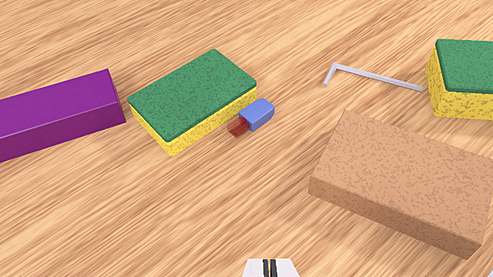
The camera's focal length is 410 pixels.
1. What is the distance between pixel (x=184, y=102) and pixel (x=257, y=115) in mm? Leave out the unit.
60
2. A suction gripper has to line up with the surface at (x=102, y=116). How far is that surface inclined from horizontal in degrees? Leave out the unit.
90
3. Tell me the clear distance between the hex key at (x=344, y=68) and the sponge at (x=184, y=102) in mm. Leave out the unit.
60
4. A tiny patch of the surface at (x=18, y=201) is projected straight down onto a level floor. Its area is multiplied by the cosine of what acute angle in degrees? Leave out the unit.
0
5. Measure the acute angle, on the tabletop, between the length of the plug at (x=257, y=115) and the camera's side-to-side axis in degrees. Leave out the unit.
42
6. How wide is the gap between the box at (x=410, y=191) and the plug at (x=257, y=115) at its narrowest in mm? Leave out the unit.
55
